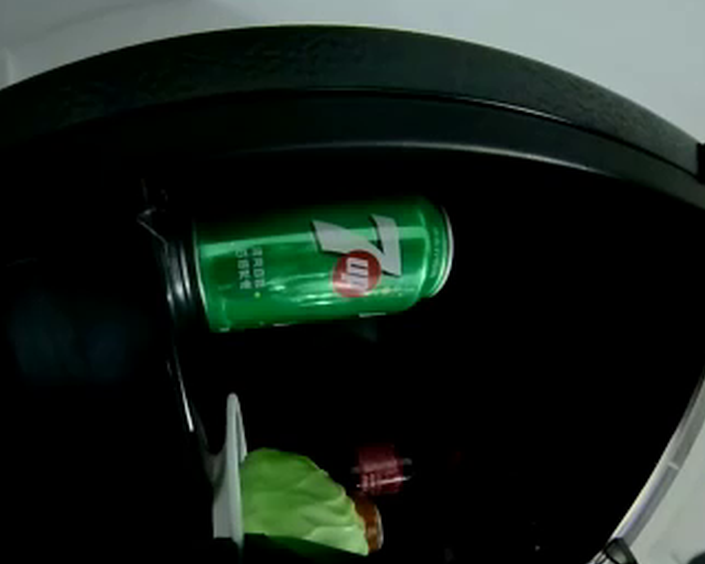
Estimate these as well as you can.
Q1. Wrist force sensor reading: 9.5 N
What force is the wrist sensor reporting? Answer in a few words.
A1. 9.5 N

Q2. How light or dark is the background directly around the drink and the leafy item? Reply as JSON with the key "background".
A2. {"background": "very dark, almost black"}

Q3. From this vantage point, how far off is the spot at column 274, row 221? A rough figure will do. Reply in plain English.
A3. In this image, the depth of the spot at column 274, row 221 is roughly 0.14 metres.

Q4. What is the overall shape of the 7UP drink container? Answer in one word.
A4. Cylindrical

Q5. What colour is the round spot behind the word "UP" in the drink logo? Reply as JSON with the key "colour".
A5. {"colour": "red"}

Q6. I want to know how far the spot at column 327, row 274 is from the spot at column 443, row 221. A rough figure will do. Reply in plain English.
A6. The vector from the spot at column 327, row 274 to the spot at column 443, row 221 has a length of 0.06 metres.

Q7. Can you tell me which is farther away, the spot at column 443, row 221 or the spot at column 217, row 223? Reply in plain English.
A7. Depth comparison of the spot at column 443, row 221 and the spot at column 217, row 223: the farther is the spot at column 443, row 221.

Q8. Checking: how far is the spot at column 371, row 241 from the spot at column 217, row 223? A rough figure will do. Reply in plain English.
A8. The actual distance between the spot at column 371, row 241 and the spot at column 217, row 223 is close to 0.06 metres.

